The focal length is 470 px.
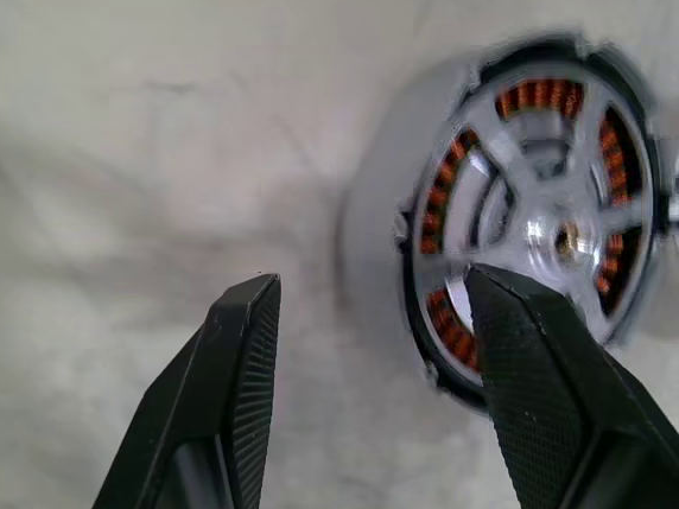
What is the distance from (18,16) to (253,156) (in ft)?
0.18

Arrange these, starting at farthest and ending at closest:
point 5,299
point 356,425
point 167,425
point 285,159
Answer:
point 356,425 → point 285,159 → point 5,299 → point 167,425

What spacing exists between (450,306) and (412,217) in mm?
27

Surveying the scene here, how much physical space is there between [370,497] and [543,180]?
112 mm

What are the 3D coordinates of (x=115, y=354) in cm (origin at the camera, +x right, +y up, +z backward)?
(-5.3, -2.4, -11.0)

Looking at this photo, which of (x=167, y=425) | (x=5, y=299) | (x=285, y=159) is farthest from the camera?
(x=285, y=159)

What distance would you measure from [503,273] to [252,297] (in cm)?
5.1

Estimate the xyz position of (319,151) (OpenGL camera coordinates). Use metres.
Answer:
(-0.005, 0.028, -0.125)

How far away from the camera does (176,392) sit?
65 millimetres

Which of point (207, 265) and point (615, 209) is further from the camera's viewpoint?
point (615, 209)

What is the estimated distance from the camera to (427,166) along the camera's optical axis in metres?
0.12

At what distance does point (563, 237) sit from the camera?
0.456 feet

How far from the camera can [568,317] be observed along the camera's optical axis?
0.07 meters

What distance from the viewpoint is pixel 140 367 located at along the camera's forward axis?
0.11 m

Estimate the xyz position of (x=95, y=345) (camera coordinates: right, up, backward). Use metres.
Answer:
(-0.057, -0.021, -0.108)

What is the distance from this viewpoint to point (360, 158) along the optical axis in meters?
0.13

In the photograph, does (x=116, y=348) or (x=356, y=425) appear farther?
(x=356, y=425)

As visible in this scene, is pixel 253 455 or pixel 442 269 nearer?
pixel 253 455

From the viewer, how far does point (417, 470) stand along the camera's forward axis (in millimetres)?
158

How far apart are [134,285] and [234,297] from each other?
1.35 inches

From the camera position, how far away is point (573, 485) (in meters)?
0.06

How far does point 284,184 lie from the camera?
123mm
